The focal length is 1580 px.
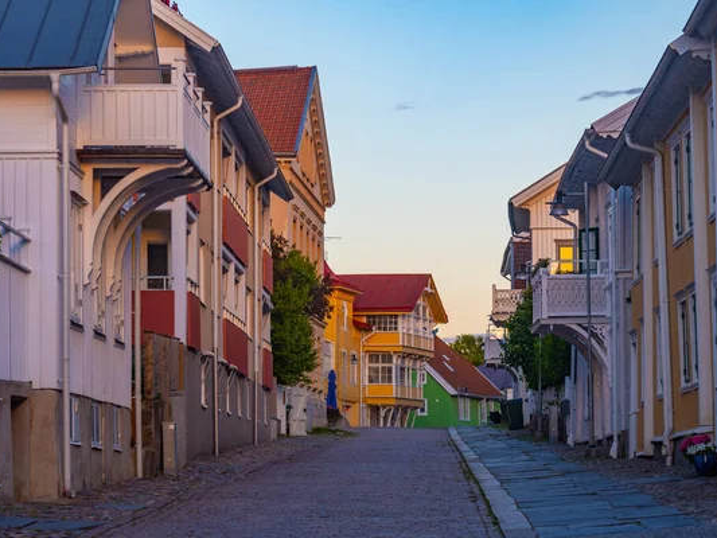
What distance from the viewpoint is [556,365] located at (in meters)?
41.8

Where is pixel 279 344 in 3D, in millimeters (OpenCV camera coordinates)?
(-2316, 2218, 46136)

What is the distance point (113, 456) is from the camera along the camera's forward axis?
21.9 m

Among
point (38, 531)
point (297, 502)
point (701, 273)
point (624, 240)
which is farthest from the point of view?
point (624, 240)

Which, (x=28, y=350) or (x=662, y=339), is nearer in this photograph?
(x=28, y=350)

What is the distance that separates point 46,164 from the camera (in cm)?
1874

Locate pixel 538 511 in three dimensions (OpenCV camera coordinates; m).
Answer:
(1.88, 2.53, 16.46)

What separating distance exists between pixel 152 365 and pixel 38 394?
6454mm

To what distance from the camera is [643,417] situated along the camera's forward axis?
93.4 feet

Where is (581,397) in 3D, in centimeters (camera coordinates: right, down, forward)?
(547, 315, 3872)

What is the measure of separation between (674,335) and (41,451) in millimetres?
11338

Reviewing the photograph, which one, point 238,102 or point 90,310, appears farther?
point 238,102

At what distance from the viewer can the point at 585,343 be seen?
3335 centimetres

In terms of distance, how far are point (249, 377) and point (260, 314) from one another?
195 cm

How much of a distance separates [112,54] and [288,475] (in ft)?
22.5

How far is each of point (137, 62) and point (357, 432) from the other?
30484 millimetres

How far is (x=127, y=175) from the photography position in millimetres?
20561

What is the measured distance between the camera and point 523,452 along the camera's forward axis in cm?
3292

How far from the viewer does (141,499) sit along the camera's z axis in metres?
18.8

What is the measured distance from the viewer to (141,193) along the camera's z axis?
2286 cm

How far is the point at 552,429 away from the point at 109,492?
2339 cm

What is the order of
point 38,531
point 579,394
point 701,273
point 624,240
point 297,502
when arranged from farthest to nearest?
point 579,394 → point 624,240 → point 701,273 → point 297,502 → point 38,531
